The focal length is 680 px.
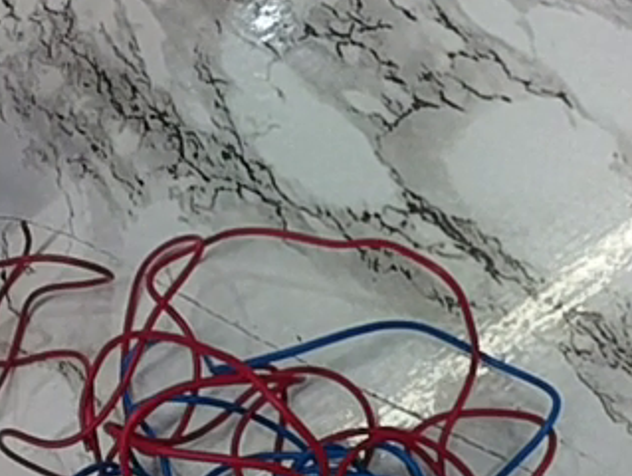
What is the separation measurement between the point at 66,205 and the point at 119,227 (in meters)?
0.02

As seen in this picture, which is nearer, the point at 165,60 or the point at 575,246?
the point at 575,246

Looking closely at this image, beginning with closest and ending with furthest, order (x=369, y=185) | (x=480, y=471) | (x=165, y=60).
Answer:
(x=480, y=471) → (x=369, y=185) → (x=165, y=60)

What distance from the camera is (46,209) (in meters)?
0.20

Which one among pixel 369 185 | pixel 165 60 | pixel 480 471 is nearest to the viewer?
pixel 480 471

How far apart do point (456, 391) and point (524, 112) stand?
3.04 inches

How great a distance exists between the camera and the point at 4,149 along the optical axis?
0.21 m

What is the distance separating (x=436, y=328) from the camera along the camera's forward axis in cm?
16.9

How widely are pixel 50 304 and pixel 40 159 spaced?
0.157 ft

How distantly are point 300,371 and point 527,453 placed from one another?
0.201 feet

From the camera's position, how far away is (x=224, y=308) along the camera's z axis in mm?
183

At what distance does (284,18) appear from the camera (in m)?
0.20

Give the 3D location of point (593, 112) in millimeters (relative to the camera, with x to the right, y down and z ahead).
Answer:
(75, -35, 174)

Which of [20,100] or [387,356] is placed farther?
[20,100]

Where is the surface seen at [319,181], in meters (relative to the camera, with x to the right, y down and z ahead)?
(0.001, -0.015, 0.186)

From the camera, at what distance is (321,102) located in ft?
0.63

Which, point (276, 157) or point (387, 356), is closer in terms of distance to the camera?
point (387, 356)

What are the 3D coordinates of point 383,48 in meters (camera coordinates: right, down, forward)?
(0.019, -0.055, 0.192)

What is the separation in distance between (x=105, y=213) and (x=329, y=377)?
8.4cm

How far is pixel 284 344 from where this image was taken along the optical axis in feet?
0.58

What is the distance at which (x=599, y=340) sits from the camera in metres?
0.16

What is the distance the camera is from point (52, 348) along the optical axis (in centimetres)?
19.1
